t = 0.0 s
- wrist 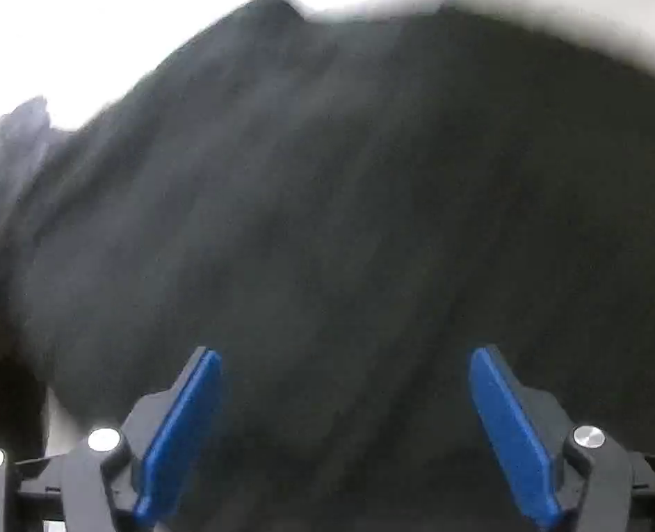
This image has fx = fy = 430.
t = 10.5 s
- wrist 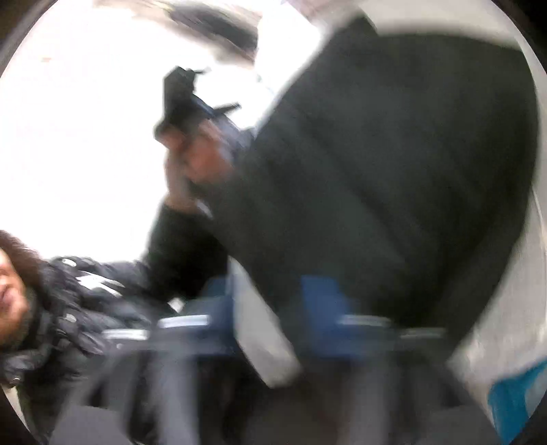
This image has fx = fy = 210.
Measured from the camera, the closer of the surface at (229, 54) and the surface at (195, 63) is the surface at (195, 63).
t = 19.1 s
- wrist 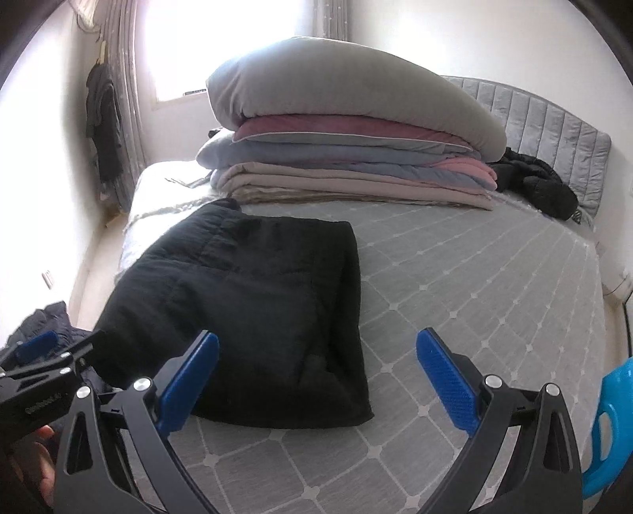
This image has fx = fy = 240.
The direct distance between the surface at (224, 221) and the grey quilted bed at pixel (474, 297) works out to 0.43 meters.
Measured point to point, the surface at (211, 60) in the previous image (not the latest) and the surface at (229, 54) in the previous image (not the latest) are 0.28 meters apart.
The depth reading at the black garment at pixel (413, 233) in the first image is 0.25 meters.
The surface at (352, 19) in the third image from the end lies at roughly 0.36 meters from the camera.
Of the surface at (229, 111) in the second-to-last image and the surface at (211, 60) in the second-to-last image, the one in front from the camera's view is the surface at (229, 111) in the second-to-last image.
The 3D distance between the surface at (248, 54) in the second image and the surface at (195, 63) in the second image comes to 0.71 meters.
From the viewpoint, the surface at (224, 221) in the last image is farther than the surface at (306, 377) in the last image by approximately 0.17 meters.
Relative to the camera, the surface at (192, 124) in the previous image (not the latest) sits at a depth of 0.20 meters.
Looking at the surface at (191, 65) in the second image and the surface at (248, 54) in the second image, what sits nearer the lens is the surface at (191, 65) in the second image.
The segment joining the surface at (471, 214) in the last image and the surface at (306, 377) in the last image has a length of 0.67 meters.
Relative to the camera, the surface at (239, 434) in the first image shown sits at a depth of 0.21 meters.
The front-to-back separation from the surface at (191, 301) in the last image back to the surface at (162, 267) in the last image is 0.03 meters.
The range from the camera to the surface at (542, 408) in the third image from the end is 0.09 meters.
